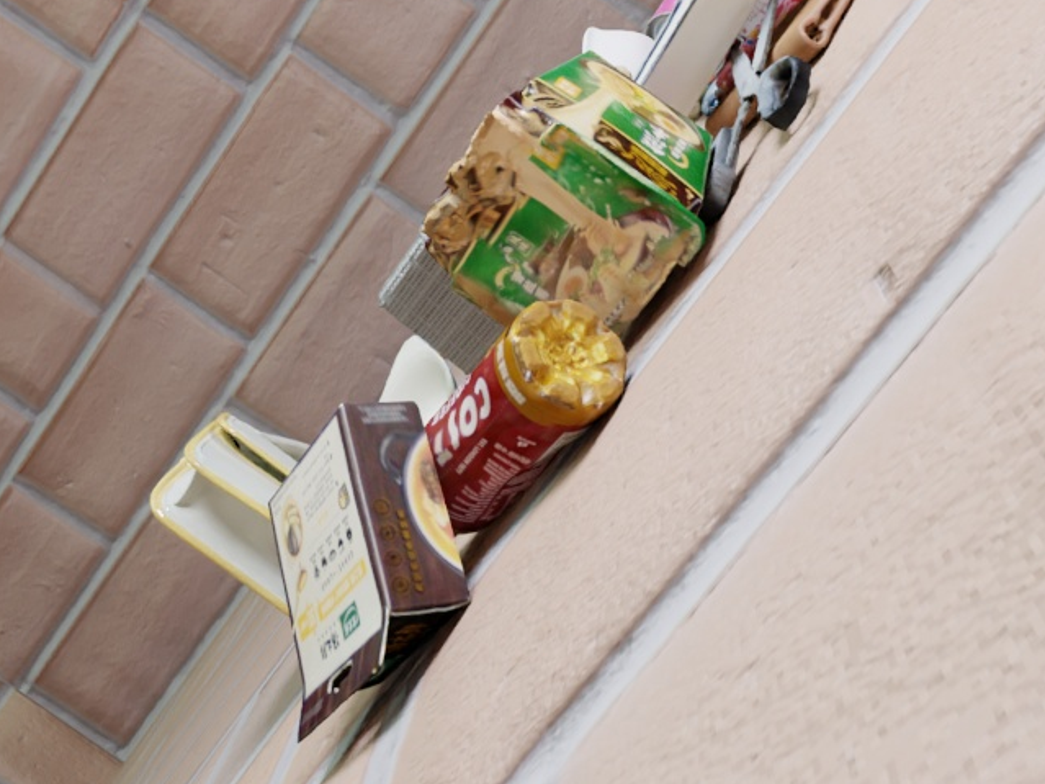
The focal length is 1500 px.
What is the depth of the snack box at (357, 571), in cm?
70.8
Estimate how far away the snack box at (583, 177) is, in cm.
73.6
